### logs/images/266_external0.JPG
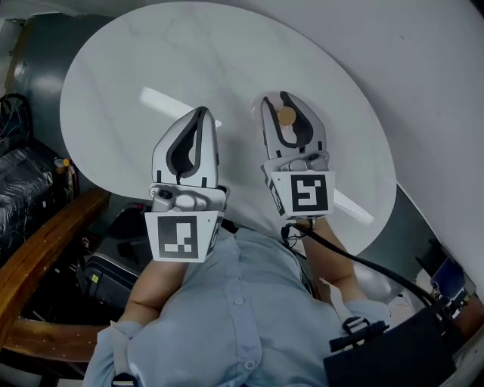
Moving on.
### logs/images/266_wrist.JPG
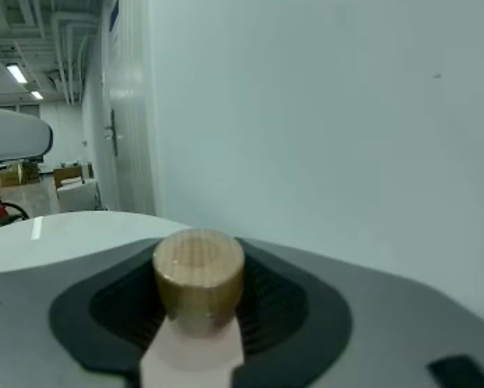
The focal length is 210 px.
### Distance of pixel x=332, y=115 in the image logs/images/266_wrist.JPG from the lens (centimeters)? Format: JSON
{"result_cm": 15.9}

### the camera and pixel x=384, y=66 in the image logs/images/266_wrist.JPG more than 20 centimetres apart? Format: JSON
{"result": false}

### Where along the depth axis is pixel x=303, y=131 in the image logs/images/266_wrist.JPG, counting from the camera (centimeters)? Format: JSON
{"result_cm": 18.3}

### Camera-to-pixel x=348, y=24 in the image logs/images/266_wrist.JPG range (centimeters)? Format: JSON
{"result_cm": 11.9}

